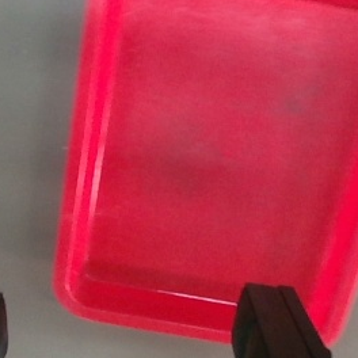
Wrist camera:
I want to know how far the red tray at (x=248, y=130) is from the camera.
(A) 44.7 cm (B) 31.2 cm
A
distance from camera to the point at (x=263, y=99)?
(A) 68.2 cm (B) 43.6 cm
B
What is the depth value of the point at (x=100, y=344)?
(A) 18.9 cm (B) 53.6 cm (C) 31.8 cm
B
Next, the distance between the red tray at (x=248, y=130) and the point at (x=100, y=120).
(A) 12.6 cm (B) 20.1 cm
A
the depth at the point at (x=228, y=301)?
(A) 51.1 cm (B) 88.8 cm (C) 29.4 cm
A
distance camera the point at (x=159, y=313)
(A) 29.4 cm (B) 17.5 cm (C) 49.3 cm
C
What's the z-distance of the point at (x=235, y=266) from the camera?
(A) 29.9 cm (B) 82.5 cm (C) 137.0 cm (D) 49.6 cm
D
